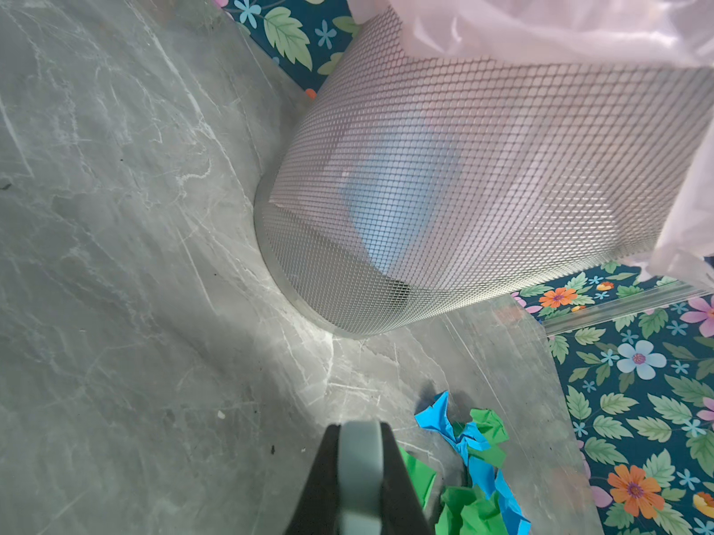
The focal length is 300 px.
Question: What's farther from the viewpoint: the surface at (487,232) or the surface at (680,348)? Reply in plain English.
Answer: It would be the surface at (680,348).

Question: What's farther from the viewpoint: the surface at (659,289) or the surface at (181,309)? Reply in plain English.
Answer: It would be the surface at (659,289).

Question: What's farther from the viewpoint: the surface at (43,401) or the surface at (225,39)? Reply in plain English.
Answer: It would be the surface at (225,39).

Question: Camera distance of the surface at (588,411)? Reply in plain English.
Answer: 73 centimetres or so.

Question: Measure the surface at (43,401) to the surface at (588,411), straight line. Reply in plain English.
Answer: approx 98 centimetres

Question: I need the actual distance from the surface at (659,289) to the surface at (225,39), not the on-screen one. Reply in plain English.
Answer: 101 centimetres or so.

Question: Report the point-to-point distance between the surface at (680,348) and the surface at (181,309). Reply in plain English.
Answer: ~98 centimetres

